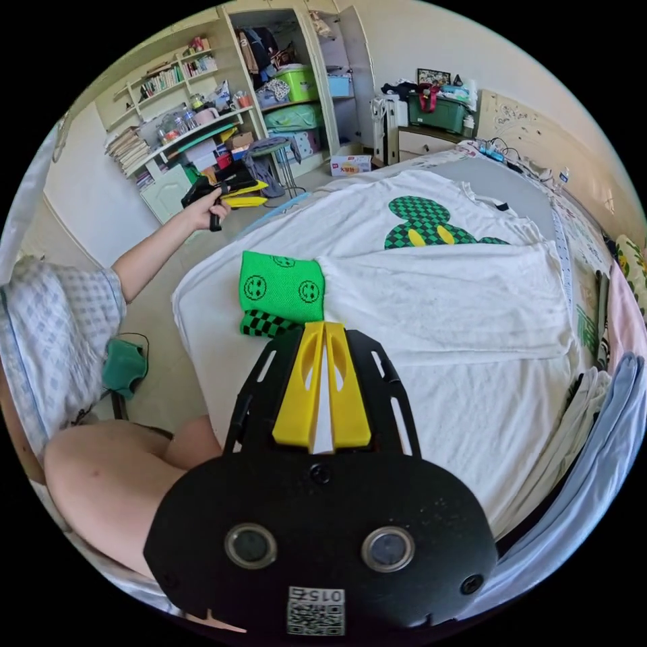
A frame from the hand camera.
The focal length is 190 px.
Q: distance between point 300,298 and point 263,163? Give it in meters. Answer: approx 2.015 m
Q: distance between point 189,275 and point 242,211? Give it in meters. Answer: approx 1.813 m
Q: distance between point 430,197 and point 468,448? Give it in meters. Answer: approx 0.528 m
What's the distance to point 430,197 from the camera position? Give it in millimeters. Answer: Roughly 372 mm.
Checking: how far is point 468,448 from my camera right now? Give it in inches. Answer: Roughly 5.8 in.
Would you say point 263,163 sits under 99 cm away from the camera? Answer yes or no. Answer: No.
